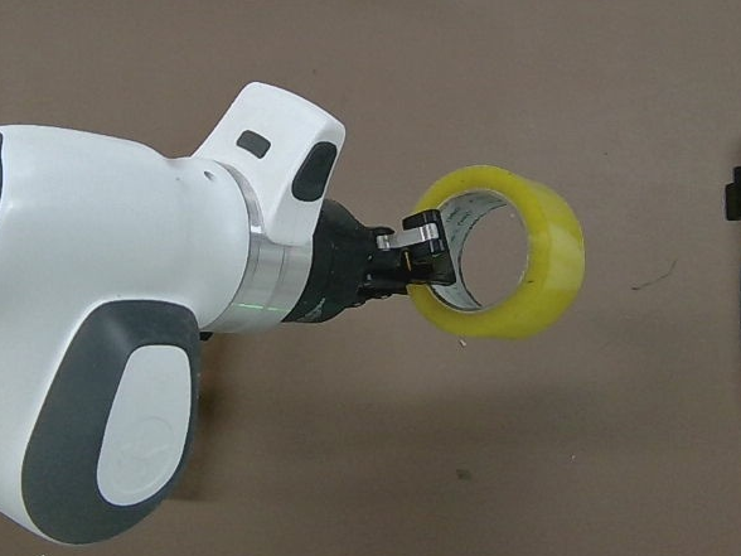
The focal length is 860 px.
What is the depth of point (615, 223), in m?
0.89
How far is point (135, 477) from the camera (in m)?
0.37
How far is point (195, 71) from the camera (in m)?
0.90
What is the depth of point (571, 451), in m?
0.85
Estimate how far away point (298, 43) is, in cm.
90.7
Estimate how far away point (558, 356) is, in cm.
86.5
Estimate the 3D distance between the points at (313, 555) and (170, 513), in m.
0.14
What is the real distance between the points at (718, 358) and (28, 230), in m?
0.75
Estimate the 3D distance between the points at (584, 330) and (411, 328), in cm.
17.5
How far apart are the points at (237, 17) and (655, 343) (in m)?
0.55
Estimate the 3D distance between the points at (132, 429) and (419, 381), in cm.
53.1
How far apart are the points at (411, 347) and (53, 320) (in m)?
0.56
